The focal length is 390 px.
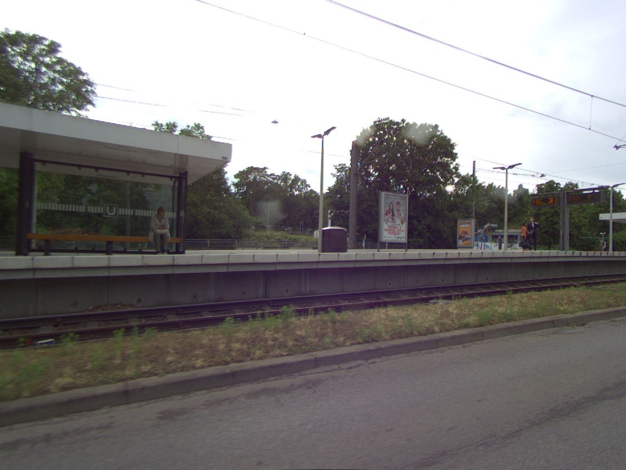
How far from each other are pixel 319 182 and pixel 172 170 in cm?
483

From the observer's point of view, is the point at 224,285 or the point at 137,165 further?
the point at 137,165

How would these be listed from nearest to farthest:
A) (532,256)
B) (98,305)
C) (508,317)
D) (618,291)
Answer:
(508,317)
(98,305)
(618,291)
(532,256)

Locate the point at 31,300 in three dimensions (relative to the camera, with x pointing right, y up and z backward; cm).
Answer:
(-548, -122, -774)

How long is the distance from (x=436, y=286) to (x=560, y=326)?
15.0 feet

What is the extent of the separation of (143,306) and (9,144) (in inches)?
181

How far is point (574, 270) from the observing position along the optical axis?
58.3 ft

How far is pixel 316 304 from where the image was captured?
8.80 m

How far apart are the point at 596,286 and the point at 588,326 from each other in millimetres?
5433

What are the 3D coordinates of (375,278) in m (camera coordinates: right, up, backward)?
(1.94, -1.30, -11.90)

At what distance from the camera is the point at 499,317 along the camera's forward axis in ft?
22.3

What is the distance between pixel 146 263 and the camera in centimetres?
809

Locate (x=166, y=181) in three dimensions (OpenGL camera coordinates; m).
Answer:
(-4.94, 1.71, -13.20)

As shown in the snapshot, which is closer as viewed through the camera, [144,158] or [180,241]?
[144,158]

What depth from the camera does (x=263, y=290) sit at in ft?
33.2

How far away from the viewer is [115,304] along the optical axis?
827cm

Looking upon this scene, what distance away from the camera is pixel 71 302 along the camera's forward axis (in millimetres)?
8027

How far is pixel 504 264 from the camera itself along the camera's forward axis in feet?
49.5

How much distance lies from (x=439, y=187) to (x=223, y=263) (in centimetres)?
3644

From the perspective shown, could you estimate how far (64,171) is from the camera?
11832mm

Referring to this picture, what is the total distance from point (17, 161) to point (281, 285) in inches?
308

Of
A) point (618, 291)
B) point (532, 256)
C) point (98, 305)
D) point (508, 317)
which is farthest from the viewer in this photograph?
point (532, 256)
